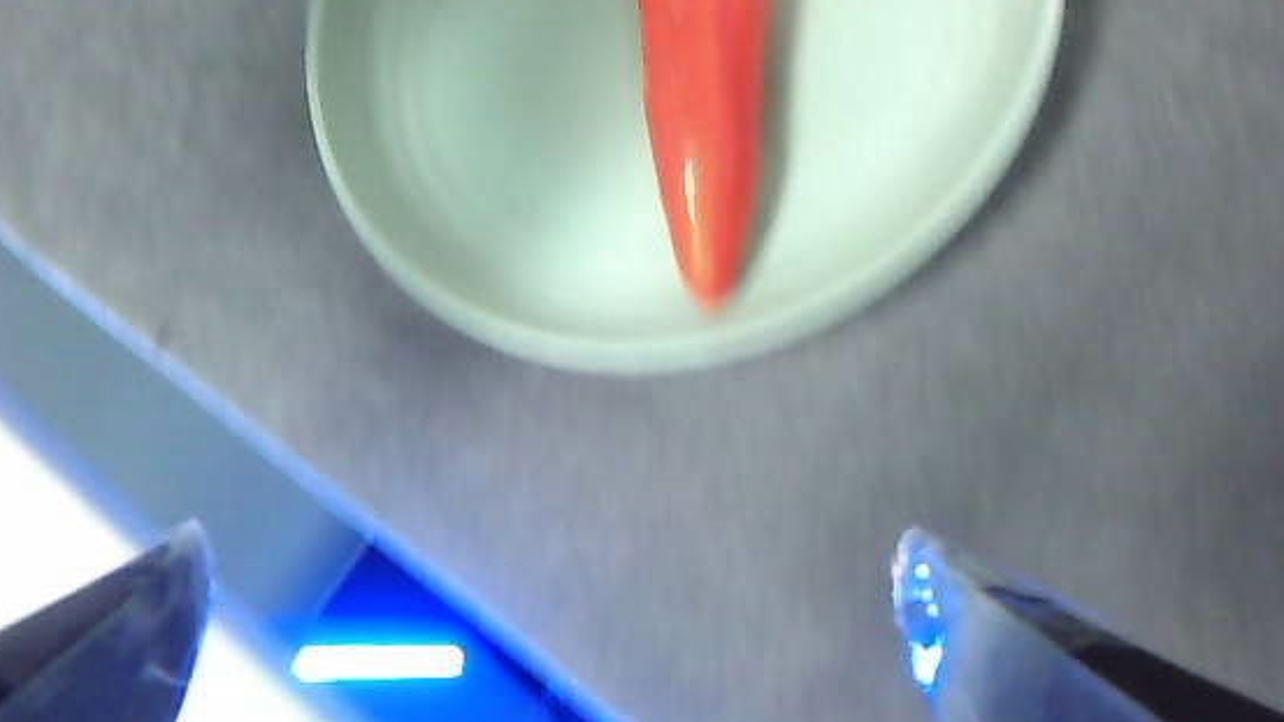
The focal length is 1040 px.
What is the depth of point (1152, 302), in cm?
25.1
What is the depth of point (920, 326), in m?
0.267
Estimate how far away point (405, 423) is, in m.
0.305
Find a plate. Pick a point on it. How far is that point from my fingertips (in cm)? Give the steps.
Where the fingertips would meet: at (558, 560), depth ~ 13.4 cm
Plate: at (477, 105), depth ~ 31.3 cm
Forward = object depth - fingertip depth = 31.3 - 13.4 = 17.9 cm
Right of the fingertips ~ -2.5 cm
Down from the fingertips ~ -10.2 cm
Straight-line distance = sqrt(forward**2 + right**2 + down**2) = sqrt(17.9**2 + (-2.5)**2 + (-10.2)**2) = 20.8 cm
